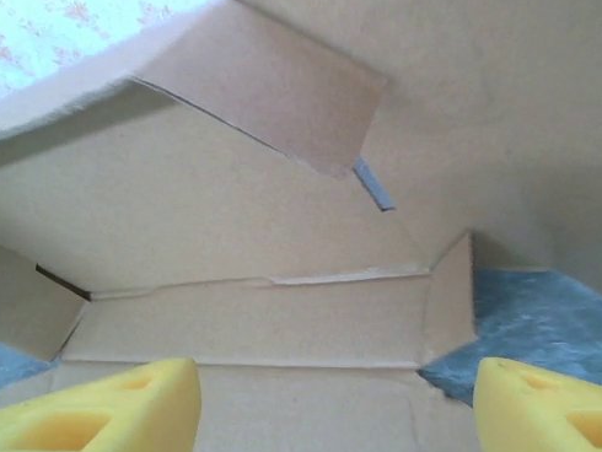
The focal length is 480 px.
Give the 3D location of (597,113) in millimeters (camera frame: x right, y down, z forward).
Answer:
(81, -30, 123)

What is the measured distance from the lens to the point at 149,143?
0.652 feet

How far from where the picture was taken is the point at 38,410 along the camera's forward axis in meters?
0.074

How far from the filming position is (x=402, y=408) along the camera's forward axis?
21.3cm

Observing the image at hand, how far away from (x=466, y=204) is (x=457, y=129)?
1.76 inches

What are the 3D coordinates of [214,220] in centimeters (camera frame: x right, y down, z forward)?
(-4.3, -0.3, 24.5)

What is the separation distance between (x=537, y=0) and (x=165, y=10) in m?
0.421

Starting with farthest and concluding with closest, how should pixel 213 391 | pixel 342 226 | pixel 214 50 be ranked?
pixel 213 391 > pixel 342 226 > pixel 214 50

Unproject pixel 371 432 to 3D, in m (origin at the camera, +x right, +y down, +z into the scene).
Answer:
(0.032, 0.092, 0.216)

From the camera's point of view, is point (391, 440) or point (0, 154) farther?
point (0, 154)

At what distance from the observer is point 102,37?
0.500m

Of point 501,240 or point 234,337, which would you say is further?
point 234,337

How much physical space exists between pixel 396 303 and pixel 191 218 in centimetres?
11.2

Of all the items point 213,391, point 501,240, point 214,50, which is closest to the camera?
point 214,50

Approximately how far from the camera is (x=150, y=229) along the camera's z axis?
0.268 m

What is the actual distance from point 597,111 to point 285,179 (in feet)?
0.392

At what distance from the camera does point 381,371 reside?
0.226m

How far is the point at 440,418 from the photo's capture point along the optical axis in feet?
0.665

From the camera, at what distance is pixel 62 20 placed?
490 mm

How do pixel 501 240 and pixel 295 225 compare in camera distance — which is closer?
pixel 501 240

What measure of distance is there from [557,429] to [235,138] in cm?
14.9

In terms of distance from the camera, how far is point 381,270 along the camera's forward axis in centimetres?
25.0

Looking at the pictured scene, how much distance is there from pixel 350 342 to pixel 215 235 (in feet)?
0.293
